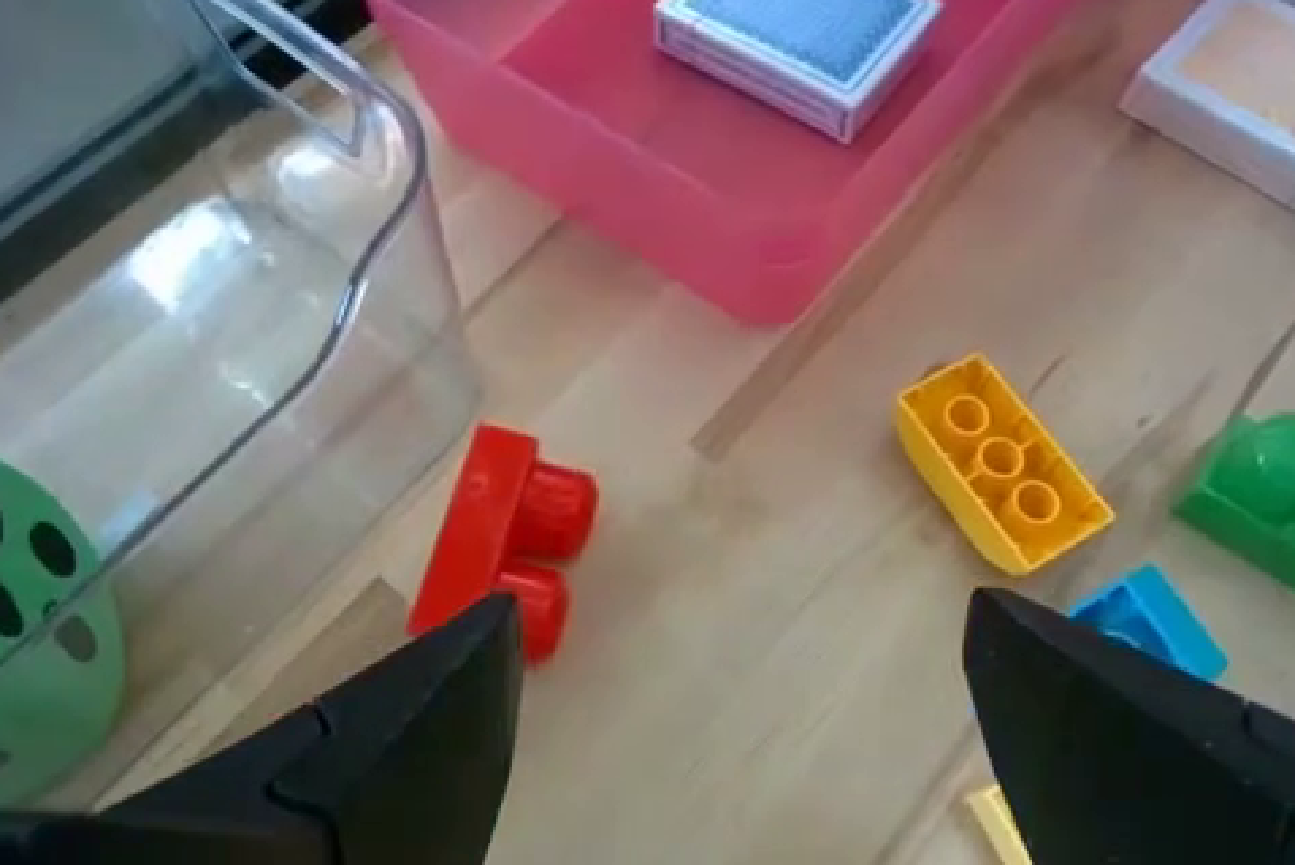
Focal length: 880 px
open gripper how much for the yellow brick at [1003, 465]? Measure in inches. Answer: 1.5 in
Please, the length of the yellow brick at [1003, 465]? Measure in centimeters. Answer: 6.5 cm
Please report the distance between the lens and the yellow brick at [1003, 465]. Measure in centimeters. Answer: 26.2 cm
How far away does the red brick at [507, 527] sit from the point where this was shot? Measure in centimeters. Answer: 24.4 cm
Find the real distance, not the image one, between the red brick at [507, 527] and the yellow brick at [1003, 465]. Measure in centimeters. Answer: 14.7 cm
